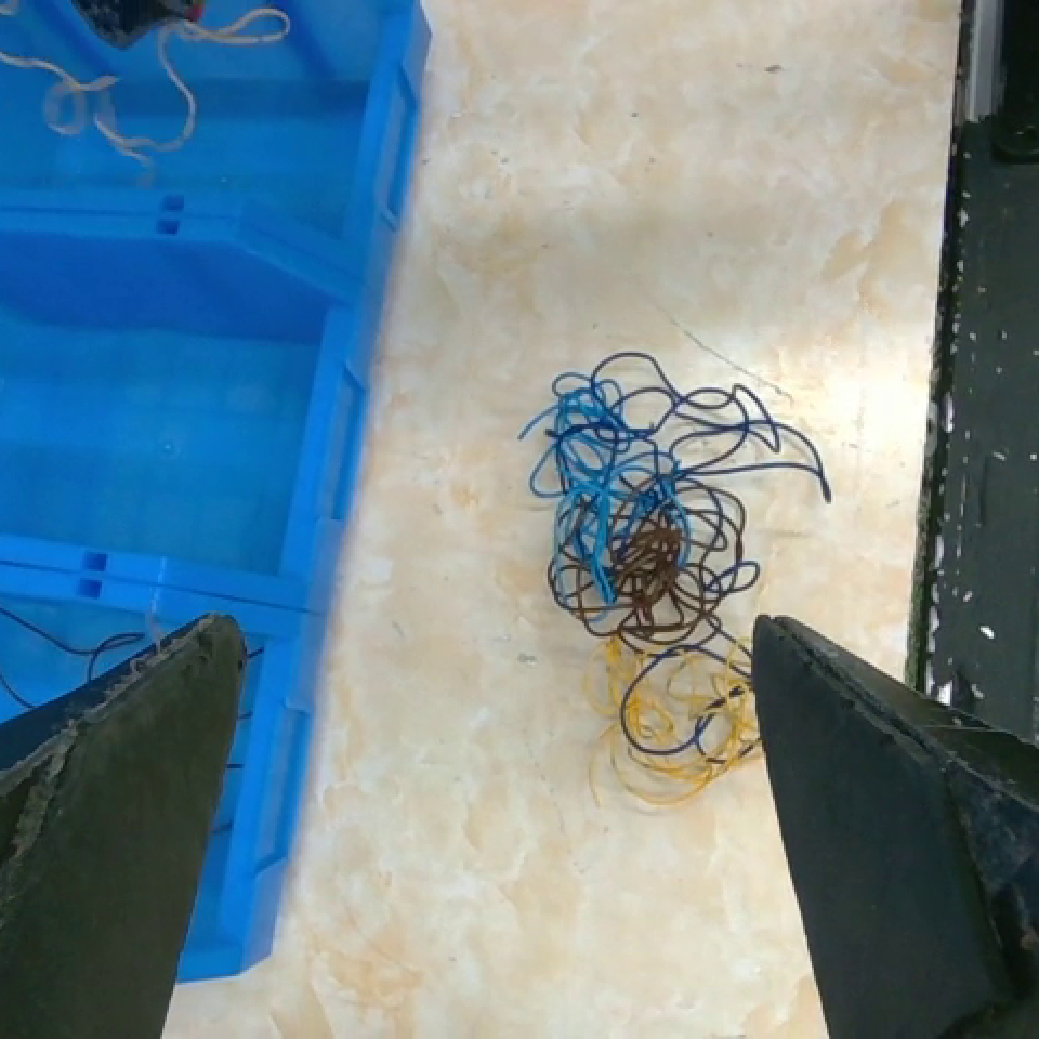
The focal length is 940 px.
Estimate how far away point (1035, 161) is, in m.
0.43
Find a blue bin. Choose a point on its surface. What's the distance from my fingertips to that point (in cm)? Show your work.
Where the fingertips would meet: pixel (493, 641), depth: about 14.9 cm
Blue bin: pixel (74, 401), depth: about 50.9 cm
Ahead = object depth - fingertip depth = 50.9 - 14.9 = 36.0 cm
Right of the fingertips: about -22.9 cm
Down from the fingertips: about -8.4 cm
Straight-line distance = sqrt(ahead^2 + right^2 + down^2) = sqrt(36.0^2 + (-22.9)^2 + (-8.4)^2) = 43.5 cm
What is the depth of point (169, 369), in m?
0.50
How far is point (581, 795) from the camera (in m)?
0.42
